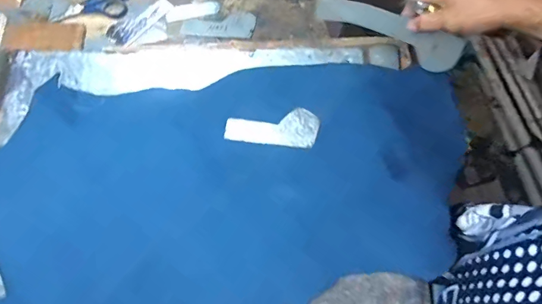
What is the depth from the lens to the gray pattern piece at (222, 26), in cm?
68.3
